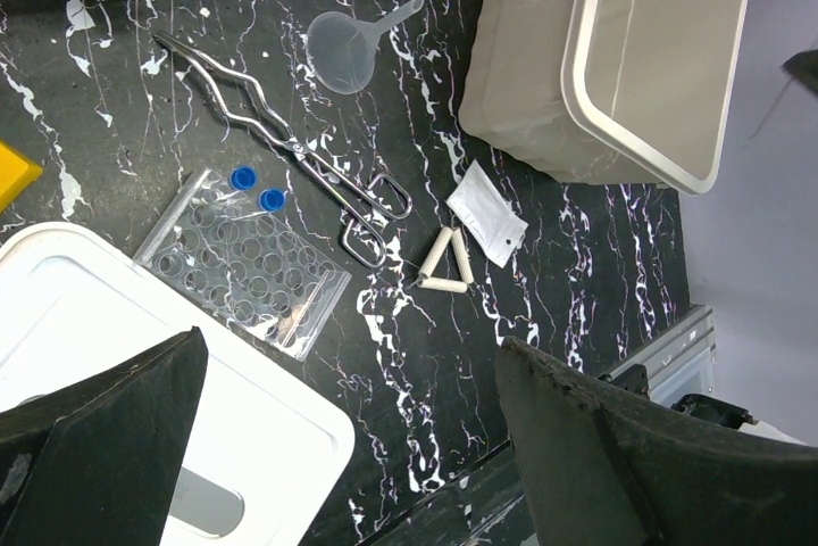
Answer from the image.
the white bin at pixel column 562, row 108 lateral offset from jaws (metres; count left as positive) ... -0.148
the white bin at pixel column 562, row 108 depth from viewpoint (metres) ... 0.342
